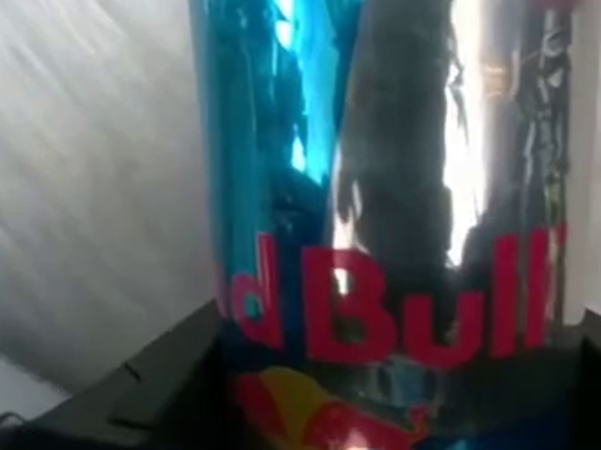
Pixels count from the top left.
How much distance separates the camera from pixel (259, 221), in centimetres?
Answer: About 6.7 centimetres.
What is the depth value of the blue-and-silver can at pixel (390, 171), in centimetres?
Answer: Roughly 6.1 centimetres.
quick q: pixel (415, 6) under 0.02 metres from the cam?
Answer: Nope
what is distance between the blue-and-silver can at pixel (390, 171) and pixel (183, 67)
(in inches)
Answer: 2.5 inches
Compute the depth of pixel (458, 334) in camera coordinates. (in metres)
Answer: 0.063 metres.
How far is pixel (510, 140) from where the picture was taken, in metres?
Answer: It's 0.060 metres away.
